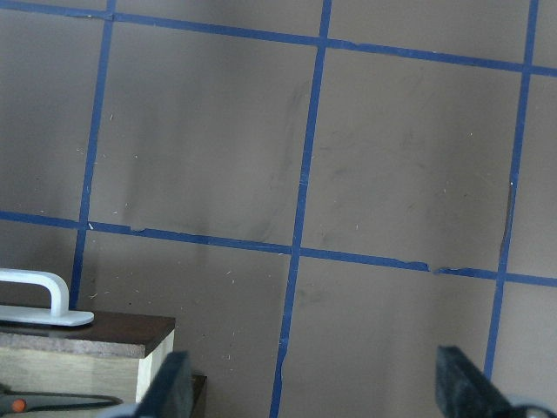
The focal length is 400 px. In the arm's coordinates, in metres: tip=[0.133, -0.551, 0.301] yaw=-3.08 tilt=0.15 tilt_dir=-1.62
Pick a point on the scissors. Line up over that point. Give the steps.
Scissors: at (14, 402)
Where the gripper would land: (289, 273)
Offset right in the image ≈ -0.234 m
Offset up in the image ≈ -0.089 m
Image right, in the arm's axes = (cos(yaw), sin(yaw)) = (cos(-3.08), sin(-3.08)) = (-0.998, -0.062)
Image up, in the arm's axes = (-sin(yaw), cos(yaw)) = (0.062, -0.998)
Move = offset right × image right + offset up × image up = -0.234 × (-0.998, -0.062) + (-0.089) × (0.062, -0.998) = (0.228, 0.103) m
New position = tip + move = (0.133, -0.551) + (0.228, 0.103) = (0.361, -0.448) m
Length of the move = √(0.228² + 0.103²) = 0.250 m
Lined up already (within 0.02 m)? 0.250 ≥ 0.02, so no
